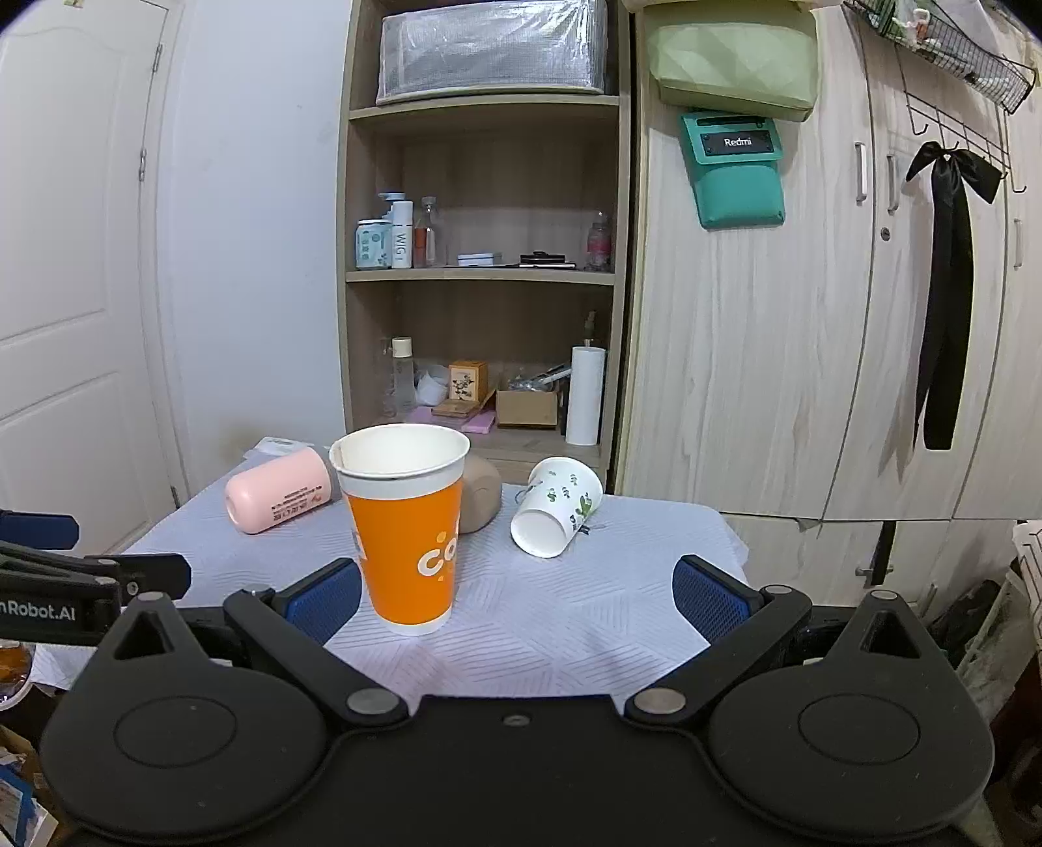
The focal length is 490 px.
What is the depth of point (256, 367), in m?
1.250
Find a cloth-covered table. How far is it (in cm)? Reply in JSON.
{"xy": [626, 574], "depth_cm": 40.3}
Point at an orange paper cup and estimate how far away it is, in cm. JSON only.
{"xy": [408, 528], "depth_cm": 28.4}
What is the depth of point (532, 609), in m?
0.358
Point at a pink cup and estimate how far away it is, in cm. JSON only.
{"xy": [277, 492], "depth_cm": 42.3}
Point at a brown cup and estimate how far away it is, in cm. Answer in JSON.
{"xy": [480, 499], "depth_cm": 43.9}
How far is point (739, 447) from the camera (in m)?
0.715
